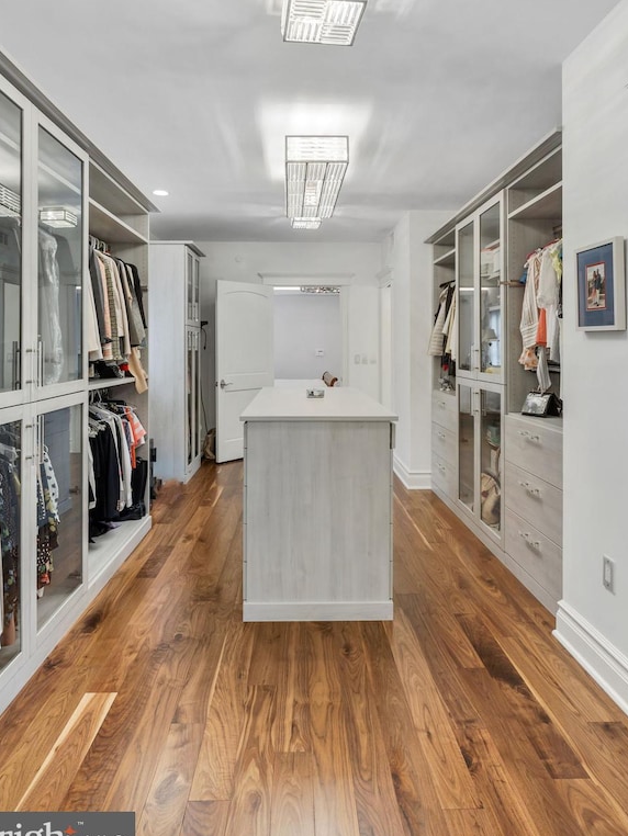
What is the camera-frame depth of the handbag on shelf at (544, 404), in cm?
287.9
